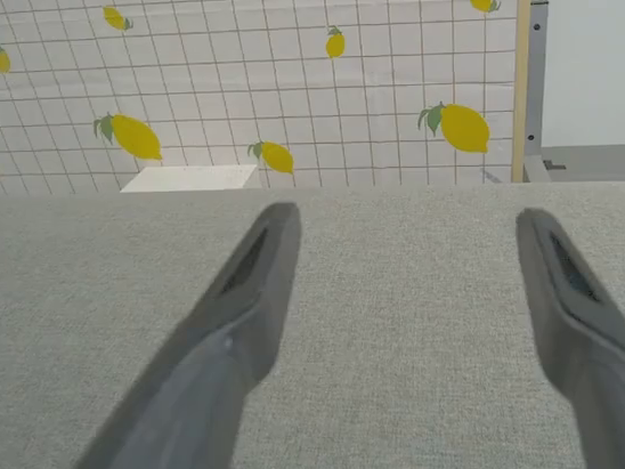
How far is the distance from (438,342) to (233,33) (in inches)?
29.80

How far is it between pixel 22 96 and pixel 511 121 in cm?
87.8

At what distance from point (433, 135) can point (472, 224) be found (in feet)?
1.907

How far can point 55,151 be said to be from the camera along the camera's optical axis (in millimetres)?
1126

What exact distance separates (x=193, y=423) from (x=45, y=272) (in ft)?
1.239

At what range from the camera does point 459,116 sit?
910mm

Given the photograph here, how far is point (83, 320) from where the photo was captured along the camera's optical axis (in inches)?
13.98

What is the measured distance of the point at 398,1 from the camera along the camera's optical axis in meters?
0.829

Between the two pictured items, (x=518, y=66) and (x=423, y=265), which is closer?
(x=423, y=265)

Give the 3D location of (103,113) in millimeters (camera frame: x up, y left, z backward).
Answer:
(221, 375, -1056)

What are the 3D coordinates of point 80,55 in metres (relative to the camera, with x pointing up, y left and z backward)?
(0.310, 0.397, -0.997)

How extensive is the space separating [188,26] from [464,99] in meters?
0.471

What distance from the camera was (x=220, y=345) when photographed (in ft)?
0.267

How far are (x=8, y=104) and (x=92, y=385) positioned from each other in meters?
0.950

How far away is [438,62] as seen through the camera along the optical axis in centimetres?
86.7

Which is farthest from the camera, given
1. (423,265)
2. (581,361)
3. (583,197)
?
(583,197)

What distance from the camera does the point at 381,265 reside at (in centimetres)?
36.0

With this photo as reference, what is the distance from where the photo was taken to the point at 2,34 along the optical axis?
1.007 metres

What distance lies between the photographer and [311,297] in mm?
341

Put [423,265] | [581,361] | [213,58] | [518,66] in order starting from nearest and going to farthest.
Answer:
[581,361]
[423,265]
[518,66]
[213,58]

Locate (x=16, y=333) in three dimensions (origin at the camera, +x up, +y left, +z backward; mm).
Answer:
(-56, 168, -355)

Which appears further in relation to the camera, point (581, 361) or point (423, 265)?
point (423, 265)
